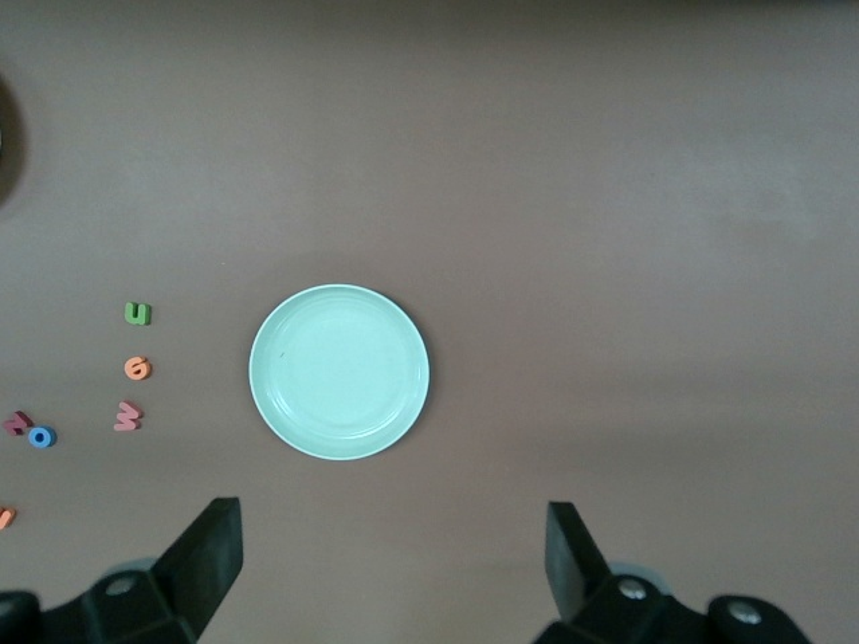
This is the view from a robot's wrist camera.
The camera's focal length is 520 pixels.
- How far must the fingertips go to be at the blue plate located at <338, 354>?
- That's about 439 millimetres.
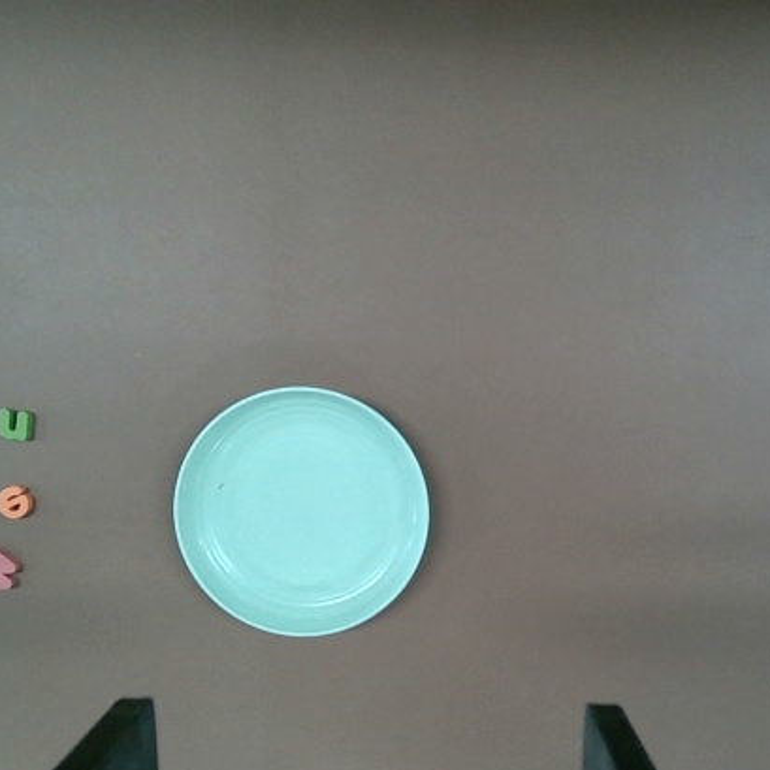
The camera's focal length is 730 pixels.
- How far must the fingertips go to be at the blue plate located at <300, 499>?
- That's about 432 millimetres.
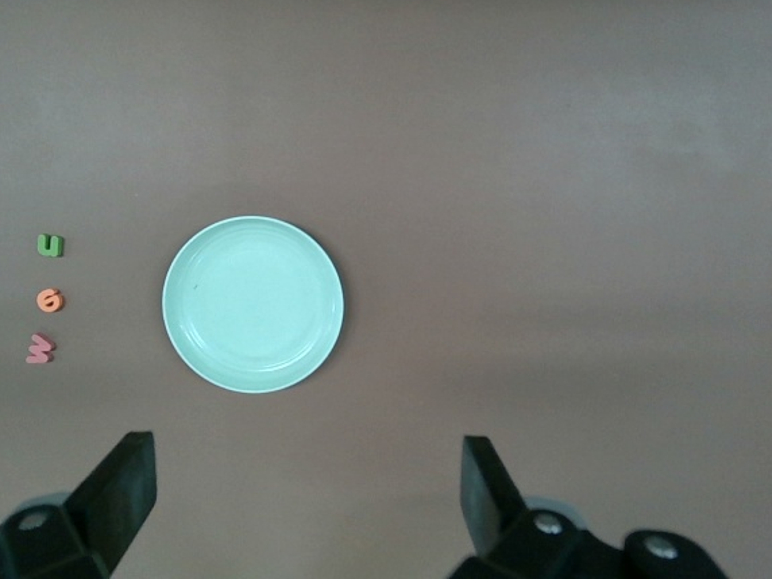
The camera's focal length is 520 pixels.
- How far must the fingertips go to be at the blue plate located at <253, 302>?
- That's about 440 millimetres.
